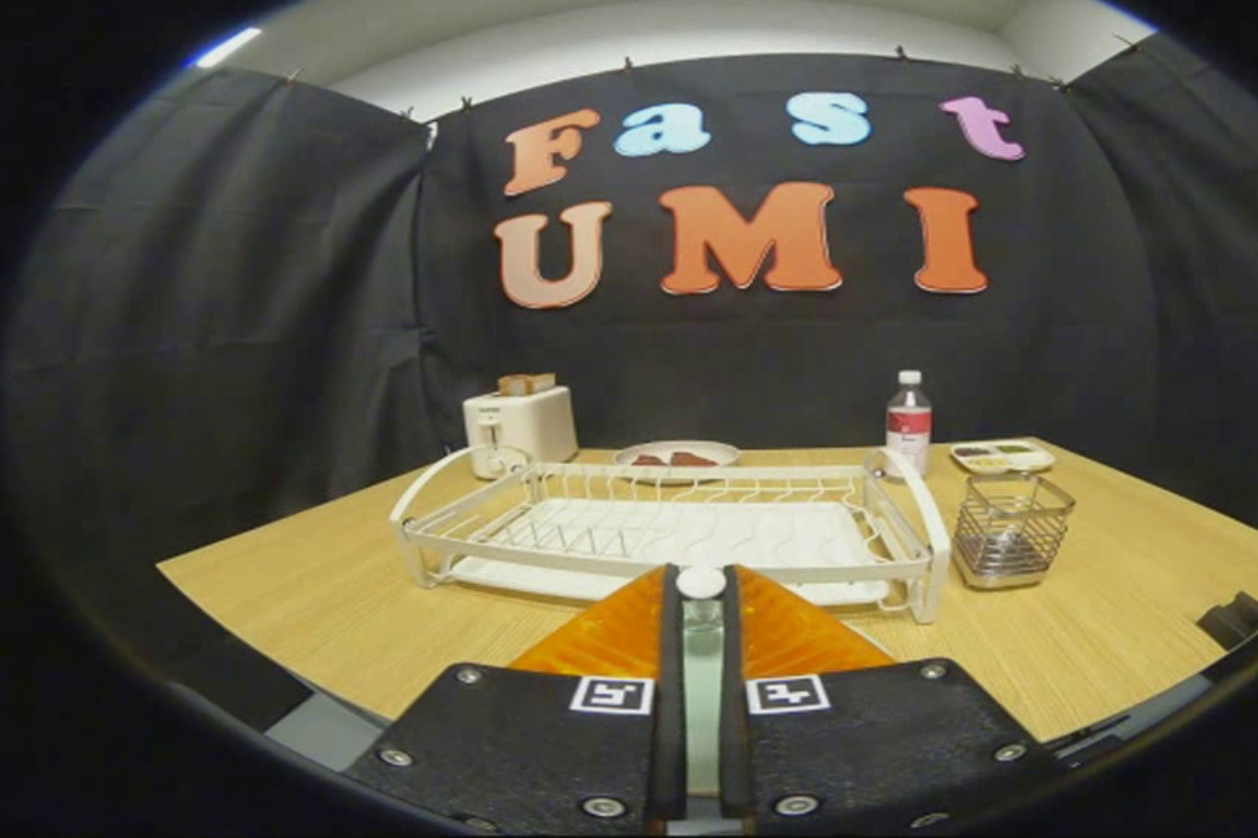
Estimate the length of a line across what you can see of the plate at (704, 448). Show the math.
Physical size ≈ 20.8 cm
Opposite edges: (612, 461), (738, 461)
Size in pixels = 738 - 612 = 126 px
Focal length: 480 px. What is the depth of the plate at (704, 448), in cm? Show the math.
Depth = focal length × physical size / size in pixels = 480 × 20.8 / 126 = 79.2 cm
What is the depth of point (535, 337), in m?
0.96
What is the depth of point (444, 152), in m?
0.98
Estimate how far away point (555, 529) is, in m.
0.49
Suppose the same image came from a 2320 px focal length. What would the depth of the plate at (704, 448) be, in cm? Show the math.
Depth = focal length × physical size / size in pixels = 2320 × 20.8 / 126 = 383.0 cm
